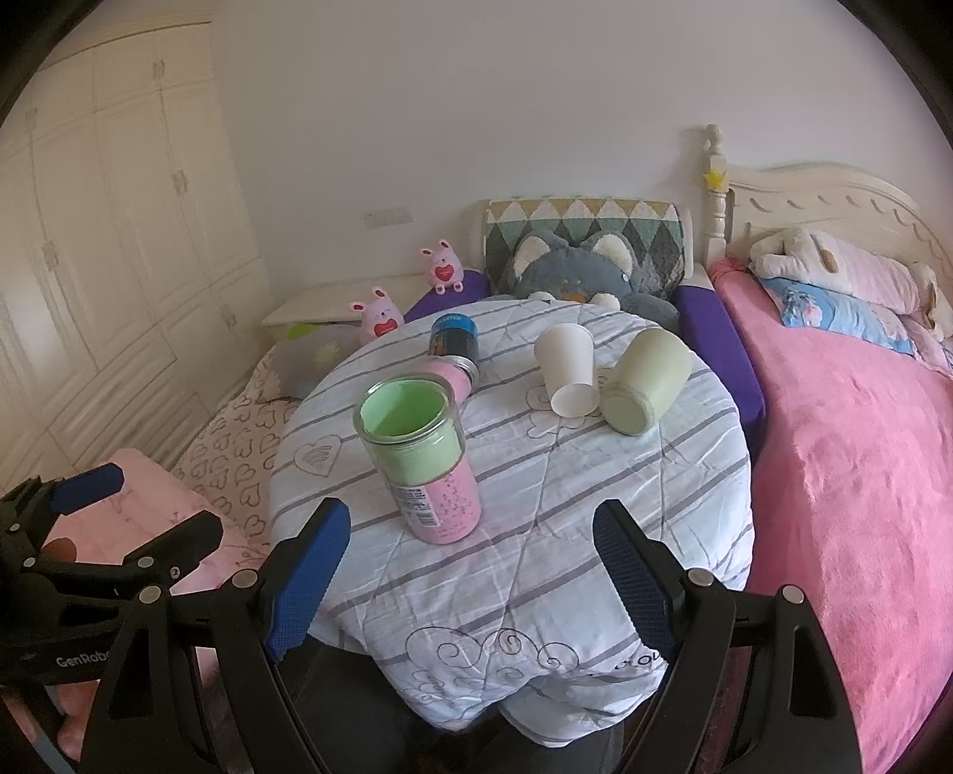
Looking at the grey cat plush and the white paper cup near x=564, y=348, the one further back is the grey cat plush.
The length of the white paper cup near x=564, y=348 is about 103mm.
